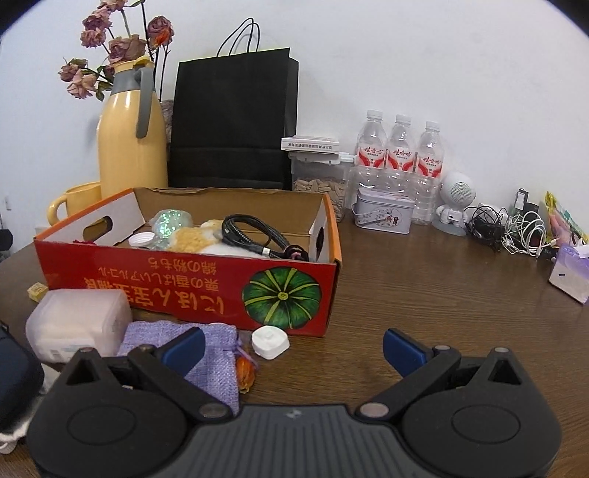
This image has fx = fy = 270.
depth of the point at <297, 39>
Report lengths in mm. About 454 millimeters.
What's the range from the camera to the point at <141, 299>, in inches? About 8.5 inches.
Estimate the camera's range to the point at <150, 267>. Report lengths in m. About 0.198 meters.
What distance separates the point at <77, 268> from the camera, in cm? About 20.7 centimeters.
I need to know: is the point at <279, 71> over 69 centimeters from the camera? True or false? False.
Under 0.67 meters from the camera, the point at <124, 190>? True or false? True.
